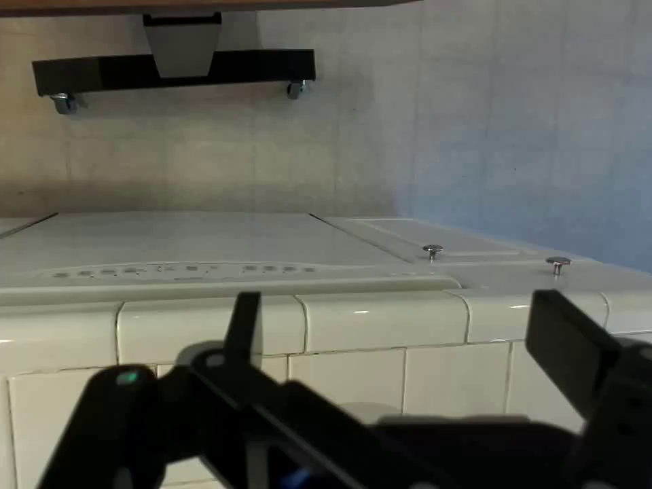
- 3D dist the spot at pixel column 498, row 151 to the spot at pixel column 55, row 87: 1.20 metres
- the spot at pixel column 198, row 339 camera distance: 0.41 metres
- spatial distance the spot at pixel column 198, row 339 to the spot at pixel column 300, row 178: 1.01 metres
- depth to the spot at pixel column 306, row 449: 0.08 metres
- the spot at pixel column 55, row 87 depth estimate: 1.10 metres
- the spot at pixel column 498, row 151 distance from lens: 1.51 metres
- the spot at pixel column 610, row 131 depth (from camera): 1.59 metres
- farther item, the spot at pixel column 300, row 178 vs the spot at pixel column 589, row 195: The spot at pixel column 589, row 195
